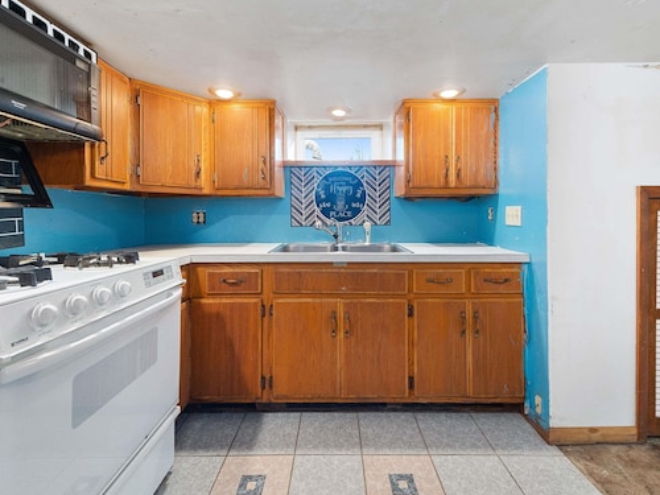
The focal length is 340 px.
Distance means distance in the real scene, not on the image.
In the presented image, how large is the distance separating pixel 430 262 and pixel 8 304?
5.86 feet

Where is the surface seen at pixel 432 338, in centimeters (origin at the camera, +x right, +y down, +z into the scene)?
(61, 53, 202)

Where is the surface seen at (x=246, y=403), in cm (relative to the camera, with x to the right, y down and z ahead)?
(-50, 93, 214)

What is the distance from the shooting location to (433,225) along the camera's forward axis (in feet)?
8.73

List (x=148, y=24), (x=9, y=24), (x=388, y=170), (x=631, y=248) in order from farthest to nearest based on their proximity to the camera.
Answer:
(x=388, y=170) > (x=631, y=248) > (x=148, y=24) > (x=9, y=24)

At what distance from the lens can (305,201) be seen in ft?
8.88

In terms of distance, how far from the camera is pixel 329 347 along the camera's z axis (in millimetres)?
2051

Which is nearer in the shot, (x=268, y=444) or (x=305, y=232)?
(x=268, y=444)

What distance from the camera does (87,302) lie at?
1.03 metres

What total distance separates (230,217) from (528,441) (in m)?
2.39

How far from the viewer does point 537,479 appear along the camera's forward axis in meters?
1.55

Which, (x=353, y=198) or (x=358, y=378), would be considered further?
(x=353, y=198)

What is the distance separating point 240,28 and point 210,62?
41 centimetres

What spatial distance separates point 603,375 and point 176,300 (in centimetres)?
219

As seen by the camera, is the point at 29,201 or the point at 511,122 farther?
the point at 511,122

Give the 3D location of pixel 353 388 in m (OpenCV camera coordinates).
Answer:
(0.14, 0.82, 2.06)

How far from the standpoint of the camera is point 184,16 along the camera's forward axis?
1325mm

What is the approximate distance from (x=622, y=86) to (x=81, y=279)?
101 inches

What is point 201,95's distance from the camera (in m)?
2.21

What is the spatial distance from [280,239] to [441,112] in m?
1.53

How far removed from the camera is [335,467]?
1635mm

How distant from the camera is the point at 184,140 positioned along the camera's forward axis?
222 centimetres

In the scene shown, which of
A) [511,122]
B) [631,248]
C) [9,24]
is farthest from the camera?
[511,122]
